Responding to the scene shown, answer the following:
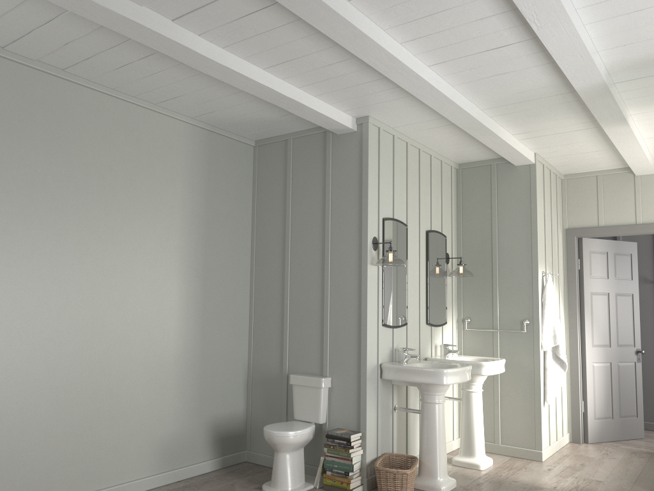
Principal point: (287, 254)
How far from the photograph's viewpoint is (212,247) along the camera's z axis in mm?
4596

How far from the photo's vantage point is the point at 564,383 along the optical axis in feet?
18.9

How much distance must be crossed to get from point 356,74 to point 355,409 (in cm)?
237

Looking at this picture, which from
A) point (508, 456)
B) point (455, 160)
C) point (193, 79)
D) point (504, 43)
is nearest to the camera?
point (504, 43)

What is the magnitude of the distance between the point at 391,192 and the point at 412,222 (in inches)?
16.9

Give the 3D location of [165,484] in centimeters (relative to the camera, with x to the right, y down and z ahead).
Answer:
(-89, 167, 410)

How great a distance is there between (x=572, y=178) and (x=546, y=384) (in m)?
2.26

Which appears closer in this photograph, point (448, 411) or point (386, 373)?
point (386, 373)

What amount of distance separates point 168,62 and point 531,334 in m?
3.88

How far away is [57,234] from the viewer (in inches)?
140

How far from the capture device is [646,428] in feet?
21.2

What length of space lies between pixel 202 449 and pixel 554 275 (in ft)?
12.3

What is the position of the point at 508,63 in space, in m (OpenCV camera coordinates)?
(1.32, -1.14, 3.36)

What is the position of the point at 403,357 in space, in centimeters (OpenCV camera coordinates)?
(91, 81, 442)

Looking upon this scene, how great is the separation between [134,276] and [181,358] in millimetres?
761

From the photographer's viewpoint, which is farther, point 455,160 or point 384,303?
point 455,160

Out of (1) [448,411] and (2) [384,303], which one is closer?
(2) [384,303]

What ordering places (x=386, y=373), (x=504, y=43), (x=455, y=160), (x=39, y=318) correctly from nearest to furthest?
1. (x=504, y=43)
2. (x=39, y=318)
3. (x=386, y=373)
4. (x=455, y=160)

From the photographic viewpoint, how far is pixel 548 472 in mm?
4666

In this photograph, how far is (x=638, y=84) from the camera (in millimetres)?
3621

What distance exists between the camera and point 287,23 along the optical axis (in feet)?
9.66

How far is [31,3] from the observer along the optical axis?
282cm

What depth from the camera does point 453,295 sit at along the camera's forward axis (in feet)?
17.9
